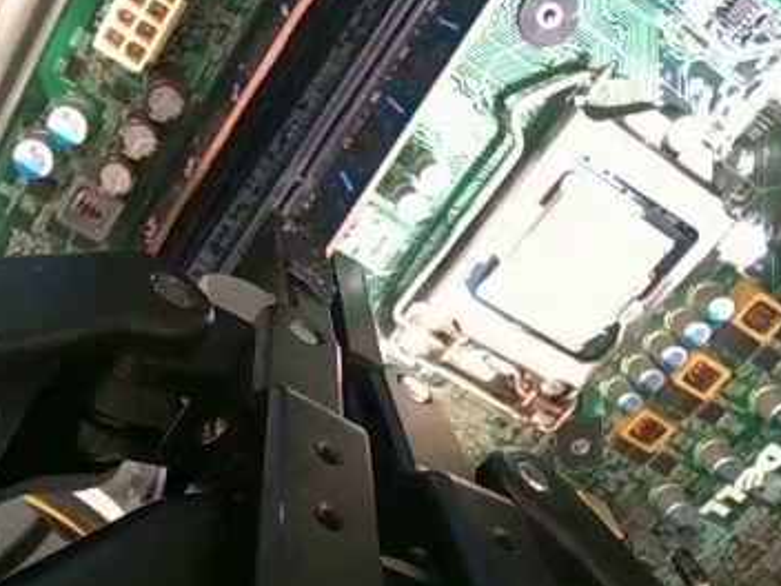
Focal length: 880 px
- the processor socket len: 67 millimeters
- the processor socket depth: 188 millimeters
